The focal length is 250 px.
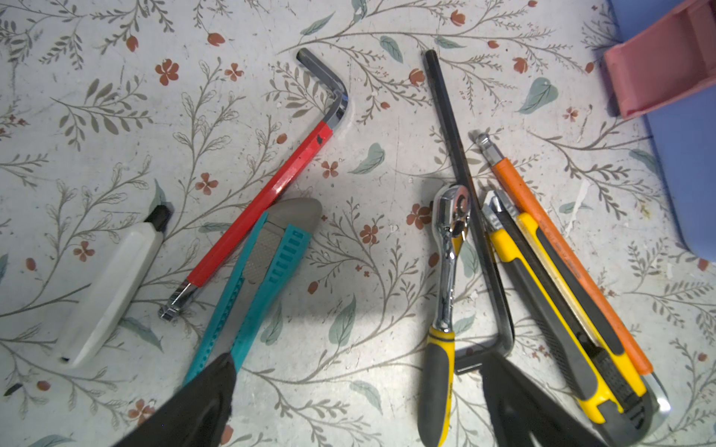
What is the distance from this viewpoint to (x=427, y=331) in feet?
0.55

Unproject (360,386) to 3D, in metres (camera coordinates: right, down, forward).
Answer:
(0.001, 0.099, 0.164)

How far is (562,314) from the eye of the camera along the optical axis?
0.16m

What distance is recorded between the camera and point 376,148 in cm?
17.6

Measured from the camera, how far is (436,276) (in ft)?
0.56

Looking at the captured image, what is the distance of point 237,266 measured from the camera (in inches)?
6.09

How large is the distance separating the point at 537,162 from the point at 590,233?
59mm

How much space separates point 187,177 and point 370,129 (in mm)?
129

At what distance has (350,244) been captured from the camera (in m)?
0.17

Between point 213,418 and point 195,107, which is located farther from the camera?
point 195,107

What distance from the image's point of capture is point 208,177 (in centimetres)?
17.1

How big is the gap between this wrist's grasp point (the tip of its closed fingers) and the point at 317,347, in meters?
0.08

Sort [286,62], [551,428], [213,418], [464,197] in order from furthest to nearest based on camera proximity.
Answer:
[286,62] → [464,197] → [213,418] → [551,428]

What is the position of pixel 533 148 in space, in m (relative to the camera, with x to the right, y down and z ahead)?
(0.125, -0.050, 0.180)

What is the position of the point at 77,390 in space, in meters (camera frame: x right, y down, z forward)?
(-0.177, 0.098, 0.158)

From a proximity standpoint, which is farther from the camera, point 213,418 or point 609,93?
point 609,93

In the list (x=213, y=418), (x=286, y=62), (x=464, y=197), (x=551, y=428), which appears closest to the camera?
(x=551, y=428)

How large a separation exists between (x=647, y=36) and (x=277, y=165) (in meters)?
0.25

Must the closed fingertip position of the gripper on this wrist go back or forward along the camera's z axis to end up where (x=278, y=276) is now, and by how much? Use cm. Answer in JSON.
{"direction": "forward", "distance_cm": 6.1}

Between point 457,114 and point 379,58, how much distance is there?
0.221ft

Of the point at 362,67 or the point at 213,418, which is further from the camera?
the point at 362,67

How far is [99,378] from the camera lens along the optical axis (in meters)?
0.16

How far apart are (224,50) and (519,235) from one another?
234mm

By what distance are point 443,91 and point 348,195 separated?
93 millimetres

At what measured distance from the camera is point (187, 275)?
166mm

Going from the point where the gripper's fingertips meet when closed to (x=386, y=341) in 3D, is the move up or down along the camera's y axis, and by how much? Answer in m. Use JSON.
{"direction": "down", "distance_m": 0.022}

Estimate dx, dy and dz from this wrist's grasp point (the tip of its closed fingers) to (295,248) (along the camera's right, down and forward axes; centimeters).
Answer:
(-3.8, -3.7, 6.2)
